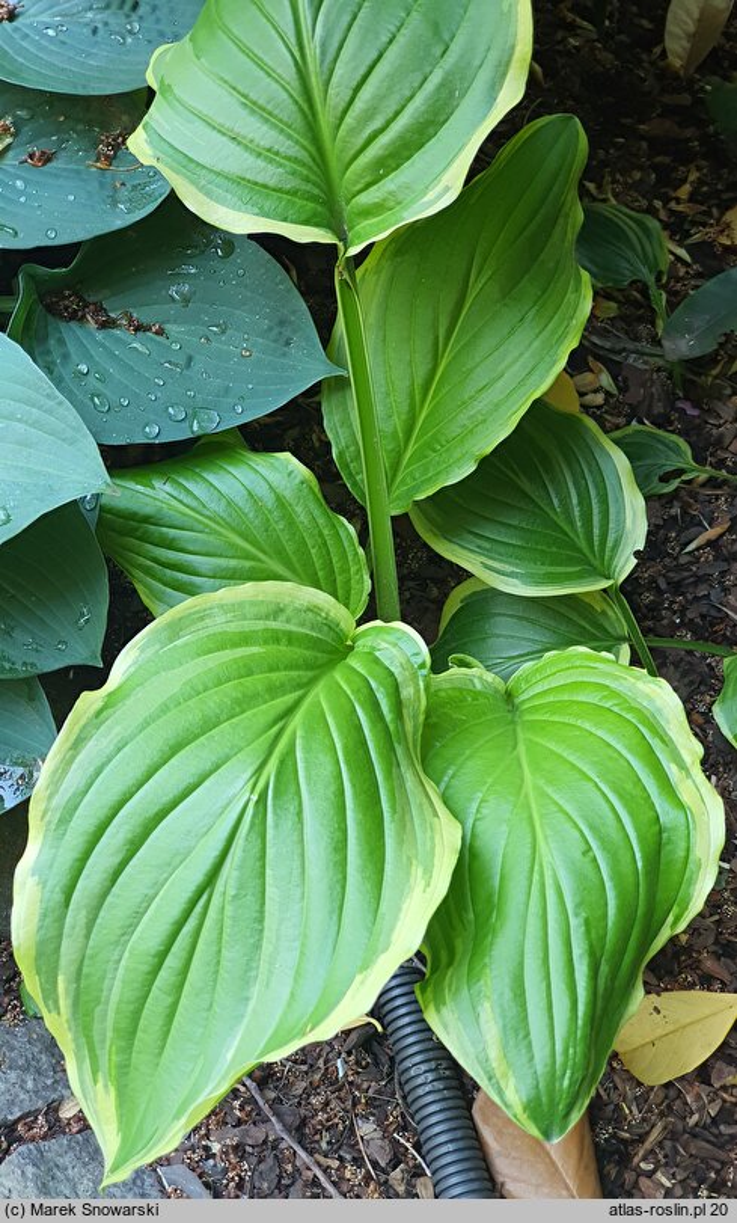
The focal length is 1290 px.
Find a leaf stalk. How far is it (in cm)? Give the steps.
Pixel: (368, 442)
Edge pixels: (347, 255), (392, 620)
Span in the image = √((392 − 347)² + (620 − 255)²) = 368 px
Real span ≈ 16.8 cm
Depth = focal length × real span / span in the image = 1290 × 16.8 / 368 = 58.9 cm
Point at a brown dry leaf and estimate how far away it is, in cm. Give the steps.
Pixel: (535, 1157)
Edge pixels: (477, 1128), (600, 1187)
Span in the image = √((600 − 477)² + (1187 − 1128)²) = 136 px
Real span ≈ 6.4 cm
Depth = focal length × real span / span in the image = 1290 × 6.4 / 136 = 60.7 cm
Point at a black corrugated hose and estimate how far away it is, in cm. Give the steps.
Pixel: (433, 1094)
Edge pixels: (394, 976), (469, 1196)
Span in the image = √((469 − 394)² + (1196 − 976)²) = 232 px
Real span ≈ 11.0 cm
Depth = focal length × real span / span in the image = 1290 × 11.0 / 232 = 61.2 cm
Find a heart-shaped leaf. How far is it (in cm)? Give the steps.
Pixel: (226, 854)
Edge pixels: (109, 1180), (335, 605)
Span in the image = √((335 − 109)² + (1180 − 605)²) = 618 px
Real span ≈ 23.0 cm
Depth = focal length × real span / span in the image = 1290 × 23.0 / 618 = 48.0 cm
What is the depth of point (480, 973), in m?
0.49
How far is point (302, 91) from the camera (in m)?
0.52
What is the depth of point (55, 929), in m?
0.47
